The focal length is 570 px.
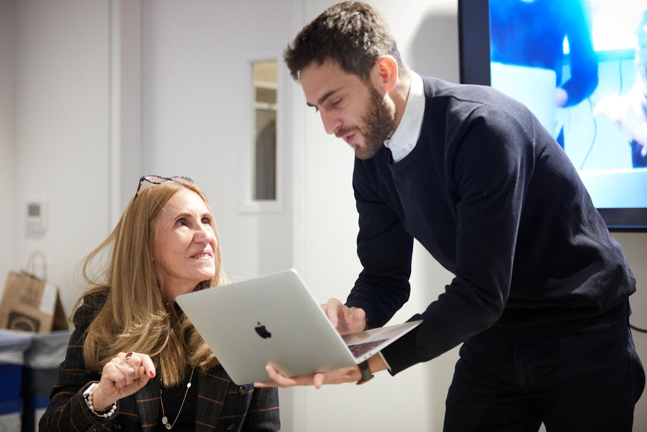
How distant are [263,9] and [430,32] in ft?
3.31

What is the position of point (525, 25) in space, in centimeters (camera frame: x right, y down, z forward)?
(65, -61, 182)

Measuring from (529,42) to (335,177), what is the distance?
0.84 m

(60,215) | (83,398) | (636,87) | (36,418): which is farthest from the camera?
(60,215)

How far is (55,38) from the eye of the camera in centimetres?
312

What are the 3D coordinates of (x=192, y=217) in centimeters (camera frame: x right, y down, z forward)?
(-36, 0, 157)

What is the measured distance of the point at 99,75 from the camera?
2.90 meters

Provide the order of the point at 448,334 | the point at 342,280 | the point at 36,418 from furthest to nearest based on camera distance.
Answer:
the point at 36,418
the point at 342,280
the point at 448,334

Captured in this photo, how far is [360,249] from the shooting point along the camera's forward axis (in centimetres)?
145

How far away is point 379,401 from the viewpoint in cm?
216

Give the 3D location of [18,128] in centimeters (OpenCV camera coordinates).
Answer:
(-178, -51, 331)

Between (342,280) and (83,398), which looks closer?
(83,398)

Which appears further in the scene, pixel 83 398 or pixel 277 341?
pixel 83 398

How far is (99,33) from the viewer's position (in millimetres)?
2914

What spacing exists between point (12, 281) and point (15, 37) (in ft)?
4.64

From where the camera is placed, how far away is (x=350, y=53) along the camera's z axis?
110 cm

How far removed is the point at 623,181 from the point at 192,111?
201 centimetres

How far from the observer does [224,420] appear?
4.54ft

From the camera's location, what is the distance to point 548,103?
1803 millimetres

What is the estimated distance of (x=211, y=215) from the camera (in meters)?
1.63

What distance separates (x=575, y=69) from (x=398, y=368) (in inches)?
48.7

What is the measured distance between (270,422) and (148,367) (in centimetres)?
40
